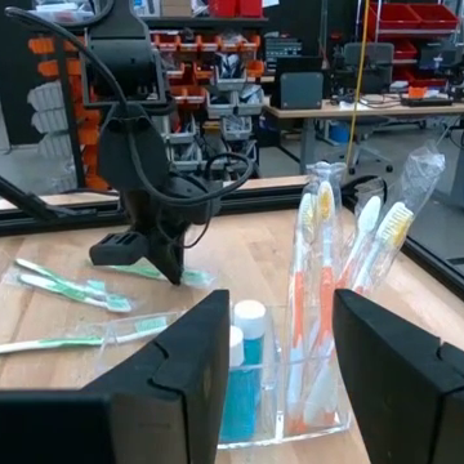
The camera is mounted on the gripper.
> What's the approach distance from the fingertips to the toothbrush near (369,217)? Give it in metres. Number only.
0.220
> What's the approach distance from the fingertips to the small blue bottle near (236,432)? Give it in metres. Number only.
0.139
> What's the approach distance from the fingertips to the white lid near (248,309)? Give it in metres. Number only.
0.171
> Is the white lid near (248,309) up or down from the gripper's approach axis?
down
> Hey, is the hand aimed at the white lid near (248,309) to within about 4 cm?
No.
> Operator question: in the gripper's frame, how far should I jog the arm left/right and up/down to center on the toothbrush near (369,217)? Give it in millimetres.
90 to the right / 49 down
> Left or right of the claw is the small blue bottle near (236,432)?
left
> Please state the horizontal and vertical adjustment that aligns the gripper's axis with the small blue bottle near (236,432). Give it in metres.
0.015 to the left / 0.188 down
